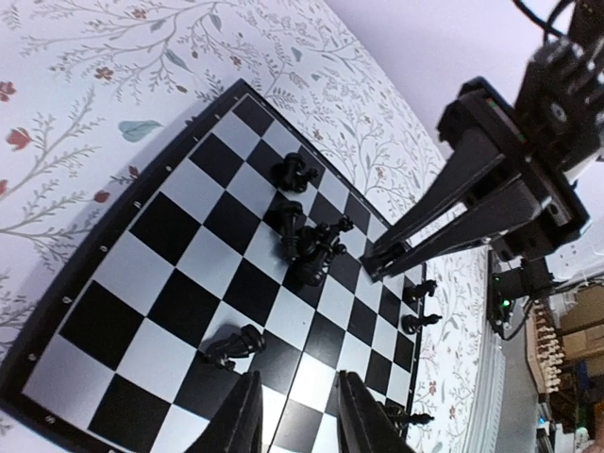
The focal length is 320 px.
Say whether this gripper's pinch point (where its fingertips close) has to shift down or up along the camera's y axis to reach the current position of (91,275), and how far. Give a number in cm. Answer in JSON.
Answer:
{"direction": "up", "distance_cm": 2.7}

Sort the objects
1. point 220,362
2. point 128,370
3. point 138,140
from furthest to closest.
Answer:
1. point 138,140
2. point 220,362
3. point 128,370

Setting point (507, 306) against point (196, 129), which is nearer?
point (196, 129)

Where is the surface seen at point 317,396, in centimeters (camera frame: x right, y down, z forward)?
(1.2, 11.3, 18.7)

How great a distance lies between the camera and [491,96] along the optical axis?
0.460 feet

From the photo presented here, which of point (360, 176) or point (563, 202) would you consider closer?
point (563, 202)

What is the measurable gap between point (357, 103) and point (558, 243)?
351 millimetres

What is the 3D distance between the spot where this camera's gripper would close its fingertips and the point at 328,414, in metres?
0.121

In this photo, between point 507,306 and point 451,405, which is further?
point 507,306

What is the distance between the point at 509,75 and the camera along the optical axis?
20.19 inches

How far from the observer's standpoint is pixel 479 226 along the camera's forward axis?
0.133 m

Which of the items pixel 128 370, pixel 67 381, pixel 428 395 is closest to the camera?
pixel 67 381

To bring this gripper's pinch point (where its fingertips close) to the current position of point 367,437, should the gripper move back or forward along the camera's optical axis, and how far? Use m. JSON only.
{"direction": "back", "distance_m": 0.035}

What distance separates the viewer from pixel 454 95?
23.40 inches

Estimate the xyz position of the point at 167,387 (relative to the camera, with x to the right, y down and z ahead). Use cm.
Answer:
(-6.4, 8.0, 13.3)

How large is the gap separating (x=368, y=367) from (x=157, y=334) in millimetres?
160

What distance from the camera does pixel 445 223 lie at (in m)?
0.490

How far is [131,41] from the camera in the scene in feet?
0.684

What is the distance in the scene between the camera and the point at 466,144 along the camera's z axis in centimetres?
13.8

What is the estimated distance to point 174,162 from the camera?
18.2cm

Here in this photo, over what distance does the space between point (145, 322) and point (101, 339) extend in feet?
0.079

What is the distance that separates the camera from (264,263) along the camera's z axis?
20.1 centimetres

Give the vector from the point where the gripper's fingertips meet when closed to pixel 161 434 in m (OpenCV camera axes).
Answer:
(-0.065, 0.049, 0.026)

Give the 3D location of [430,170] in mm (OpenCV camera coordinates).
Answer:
(233, -92, 536)

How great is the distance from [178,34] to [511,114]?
10.71 inches

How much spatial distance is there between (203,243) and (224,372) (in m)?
0.072

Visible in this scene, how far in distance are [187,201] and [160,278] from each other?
1.94 inches
